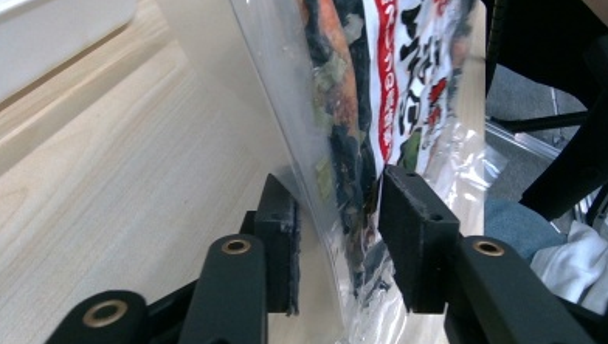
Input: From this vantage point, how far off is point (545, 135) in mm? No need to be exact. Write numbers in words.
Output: One thousand three hundred thirty-one millimetres.
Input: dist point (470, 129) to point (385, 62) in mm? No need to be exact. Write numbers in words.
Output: Two hundred four millimetres.
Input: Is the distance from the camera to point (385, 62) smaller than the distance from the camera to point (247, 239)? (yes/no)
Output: No.
